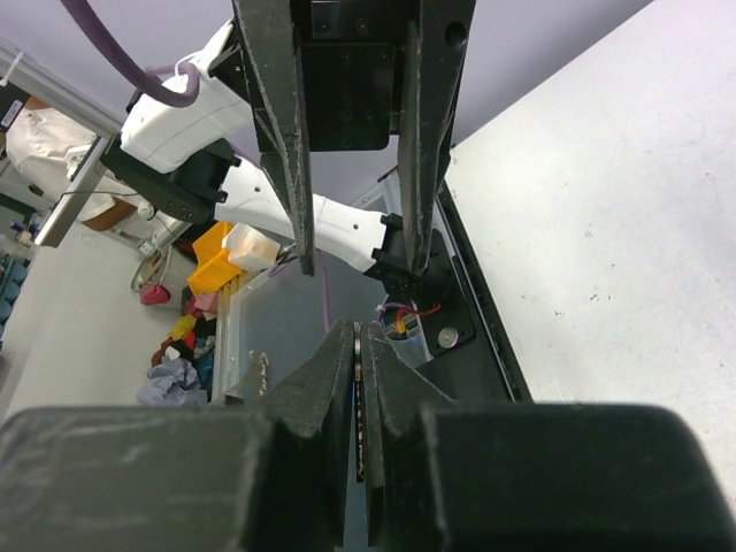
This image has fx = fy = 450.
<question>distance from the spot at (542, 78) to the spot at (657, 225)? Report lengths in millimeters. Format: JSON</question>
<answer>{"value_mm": 365}</answer>
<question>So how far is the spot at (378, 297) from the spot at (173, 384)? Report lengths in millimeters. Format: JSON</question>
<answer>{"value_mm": 1923}</answer>
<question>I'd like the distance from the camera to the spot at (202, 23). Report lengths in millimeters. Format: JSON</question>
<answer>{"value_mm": 587}</answer>
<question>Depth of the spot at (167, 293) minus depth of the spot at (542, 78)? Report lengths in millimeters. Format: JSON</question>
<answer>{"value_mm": 1788}</answer>
